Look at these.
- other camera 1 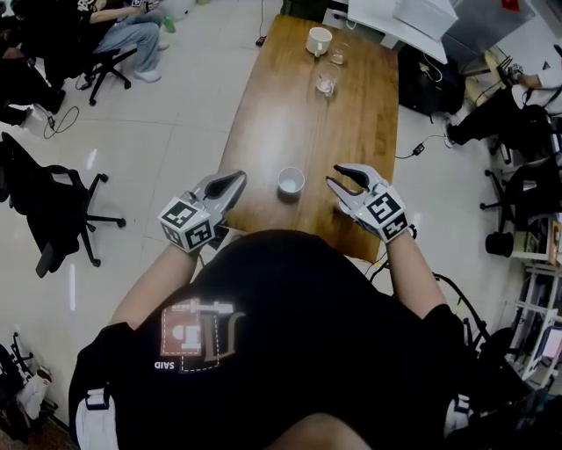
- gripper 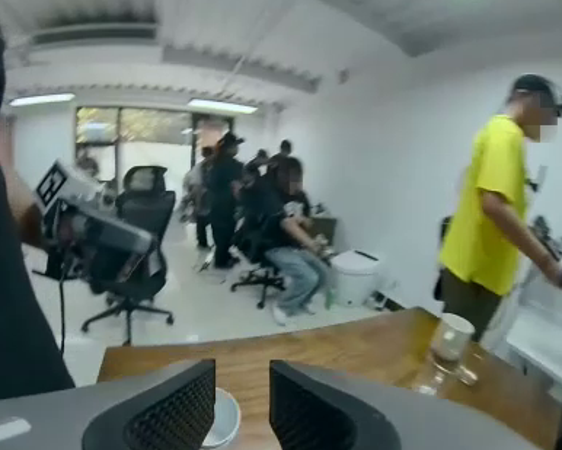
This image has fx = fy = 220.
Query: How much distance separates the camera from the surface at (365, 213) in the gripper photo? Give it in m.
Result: 2.66
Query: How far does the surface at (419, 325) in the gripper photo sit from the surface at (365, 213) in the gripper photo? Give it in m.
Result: 2.16
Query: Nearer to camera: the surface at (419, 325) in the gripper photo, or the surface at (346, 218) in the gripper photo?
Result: surface at (419, 325) in the gripper photo
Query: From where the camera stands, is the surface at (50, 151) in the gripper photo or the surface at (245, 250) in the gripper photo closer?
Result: surface at (245, 250) in the gripper photo
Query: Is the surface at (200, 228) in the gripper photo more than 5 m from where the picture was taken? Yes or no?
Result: no
